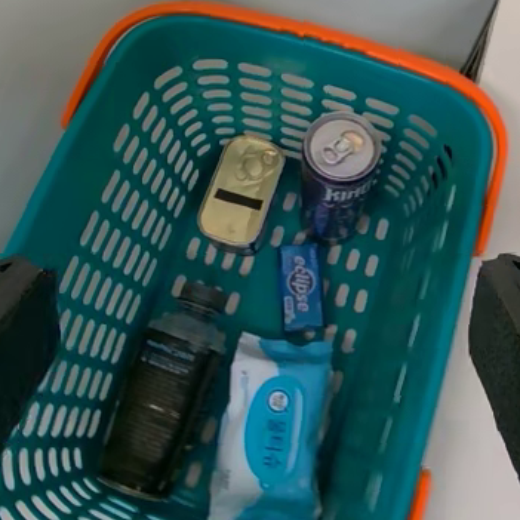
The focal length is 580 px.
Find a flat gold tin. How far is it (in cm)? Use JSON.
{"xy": [240, 190], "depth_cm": 50.7}
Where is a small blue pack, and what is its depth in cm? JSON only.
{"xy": [300, 286], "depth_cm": 50.5}
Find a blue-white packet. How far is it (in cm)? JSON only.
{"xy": [276, 430], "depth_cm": 43.9}
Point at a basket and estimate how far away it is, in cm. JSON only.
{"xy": [454, 260], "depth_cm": 34.0}
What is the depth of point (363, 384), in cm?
46.0
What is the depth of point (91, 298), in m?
0.420
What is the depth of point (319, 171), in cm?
40.2
